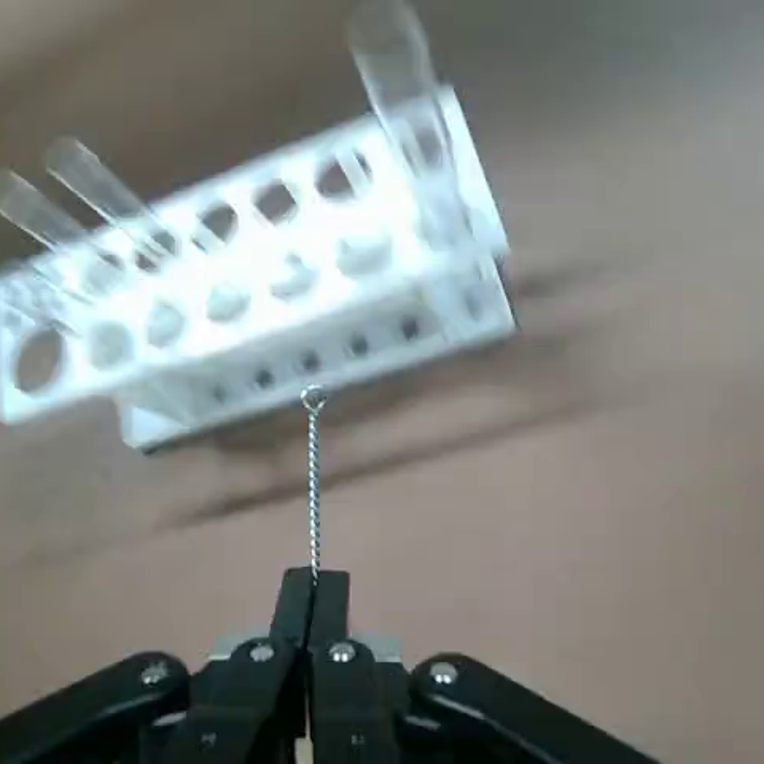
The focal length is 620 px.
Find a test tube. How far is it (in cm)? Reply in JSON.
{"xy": [389, 43], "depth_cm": 37.0}
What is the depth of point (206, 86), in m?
0.414
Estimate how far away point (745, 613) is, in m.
0.258
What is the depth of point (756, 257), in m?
0.291
